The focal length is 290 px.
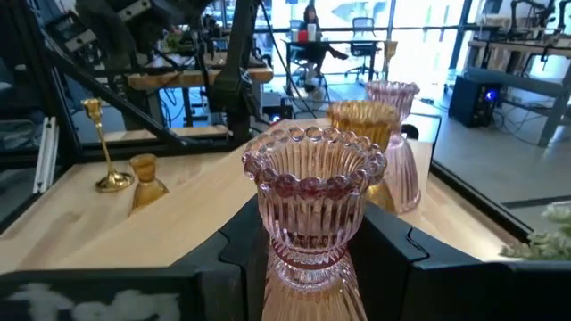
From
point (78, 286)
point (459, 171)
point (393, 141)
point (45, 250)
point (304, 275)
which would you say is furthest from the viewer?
point (459, 171)

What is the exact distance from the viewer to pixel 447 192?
50.7 centimetres

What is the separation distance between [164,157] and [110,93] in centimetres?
17.1

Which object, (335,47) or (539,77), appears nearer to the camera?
(539,77)

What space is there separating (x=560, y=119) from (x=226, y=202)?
3425 millimetres

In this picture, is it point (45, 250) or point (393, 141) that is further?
point (45, 250)

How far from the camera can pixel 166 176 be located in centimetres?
58.0

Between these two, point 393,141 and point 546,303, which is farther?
point 393,141

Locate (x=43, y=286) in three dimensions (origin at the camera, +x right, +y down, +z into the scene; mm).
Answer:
(-28, 14, 33)

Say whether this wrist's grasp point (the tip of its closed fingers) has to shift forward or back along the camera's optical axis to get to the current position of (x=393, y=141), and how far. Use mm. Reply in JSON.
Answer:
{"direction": "forward", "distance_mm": 108}

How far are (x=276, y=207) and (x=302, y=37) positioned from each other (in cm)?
382.7

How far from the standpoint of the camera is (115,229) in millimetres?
207

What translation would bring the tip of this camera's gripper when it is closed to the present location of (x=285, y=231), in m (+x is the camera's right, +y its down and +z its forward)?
(-0.010, 0.000, -0.033)

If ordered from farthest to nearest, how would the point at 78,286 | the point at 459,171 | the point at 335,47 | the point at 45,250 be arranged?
the point at 335,47 → the point at 459,171 → the point at 45,250 → the point at 78,286

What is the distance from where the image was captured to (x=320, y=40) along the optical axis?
11.923 ft

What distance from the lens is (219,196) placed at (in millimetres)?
244

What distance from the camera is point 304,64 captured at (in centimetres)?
368.2

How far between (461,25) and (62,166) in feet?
14.535

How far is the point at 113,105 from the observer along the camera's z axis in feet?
1.920

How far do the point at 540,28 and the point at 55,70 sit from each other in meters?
3.771

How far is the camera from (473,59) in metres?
3.317

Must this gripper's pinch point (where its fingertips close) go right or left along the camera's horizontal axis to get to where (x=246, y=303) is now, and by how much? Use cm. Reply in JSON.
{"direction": "left", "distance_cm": 1.9}

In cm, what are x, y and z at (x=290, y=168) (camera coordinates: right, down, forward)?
(0.2, 0.2, 9.2)

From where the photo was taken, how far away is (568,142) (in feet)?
9.488

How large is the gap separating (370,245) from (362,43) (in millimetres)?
4238

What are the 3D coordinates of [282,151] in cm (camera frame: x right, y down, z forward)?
(-0.1, -0.3, 8.9)

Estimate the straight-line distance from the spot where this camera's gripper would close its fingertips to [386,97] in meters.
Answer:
0.127
